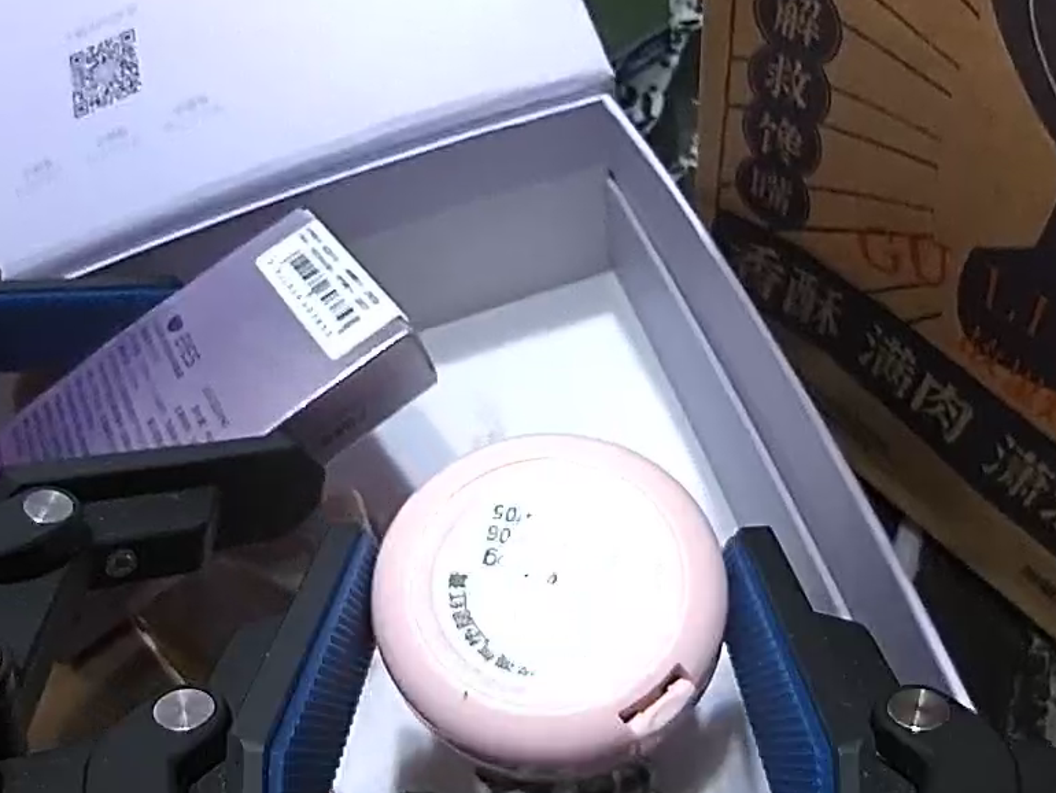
(1) For a two-finger grasp, how wide is the pink round compact?
Solution: about 0.046 meters
(2) Depth of the pink round compact from the viewer?
Solution: about 0.104 meters
